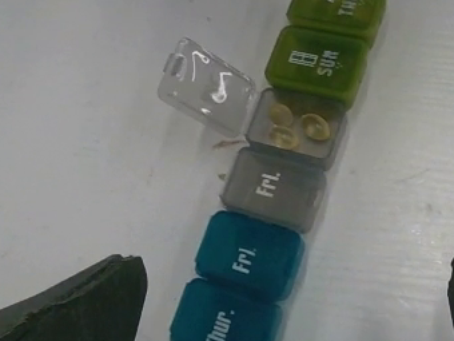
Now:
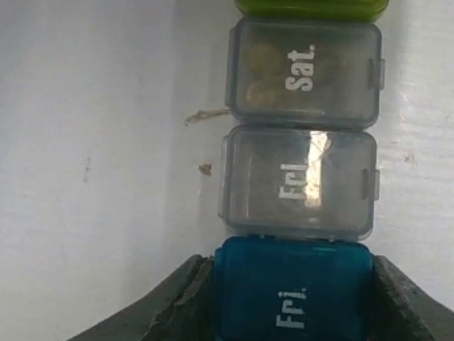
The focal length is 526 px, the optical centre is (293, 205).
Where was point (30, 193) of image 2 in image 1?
[115, 189]
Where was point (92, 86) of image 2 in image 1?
[160, 125]
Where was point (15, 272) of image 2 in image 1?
[99, 237]
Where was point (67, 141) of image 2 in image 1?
[141, 158]
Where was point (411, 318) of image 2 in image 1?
on the gripper
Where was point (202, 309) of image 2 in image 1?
on the gripper
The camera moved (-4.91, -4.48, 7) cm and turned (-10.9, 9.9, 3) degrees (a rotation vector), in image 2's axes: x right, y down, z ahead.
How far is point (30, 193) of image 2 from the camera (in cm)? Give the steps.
Same point in image 1: (115, 189)
Lens distortion: small
With the camera's turn undone = (115, 189) rotated by (10.9, -9.9, -3) degrees = (-3, 94)
Shift in y = 94 - 193 = -99 px
Pixels from centre = 94 - 205 = -111 px
Depth = (focal length * move down - pixels from centre * move ahead) / shift = (526 * (-4.48) - (-111) * 7) / (-99) = (-2356.48 - (-777)) / (-99) = -1579.48 / (-99) = 16.0 cm
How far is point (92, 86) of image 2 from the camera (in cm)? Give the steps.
Same point in image 1: (160, 125)
Lens distortion: small
With the camera's turn undone = (160, 125) rotated by (10.9, -9.9, -3) degrees = (41, 20)
Shift in y = 20 - 86 = -66 px
Pixels from centre = 20 - 205 = -185 px
Depth = (focal length * move down - pixels from centre * move ahead) / shift = (526 * (-4.48) - (-185) * 7) / (-66) = (-2356.48 - (-1295)) / (-66) = -1061.48 / (-66) = 16.1 cm
